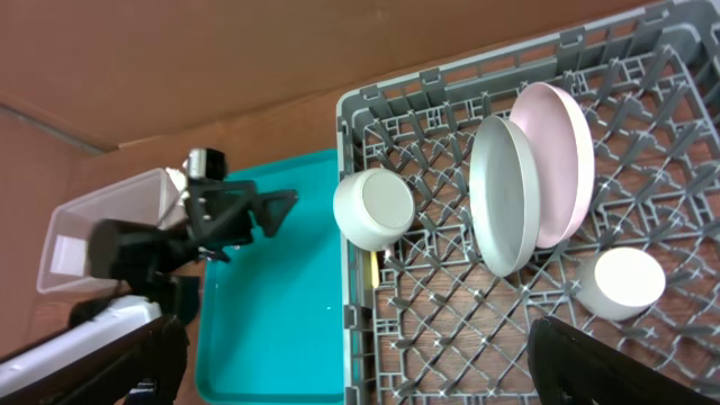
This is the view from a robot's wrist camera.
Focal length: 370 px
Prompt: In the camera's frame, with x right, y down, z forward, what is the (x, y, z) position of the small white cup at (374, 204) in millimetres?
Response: 22, 5, 480

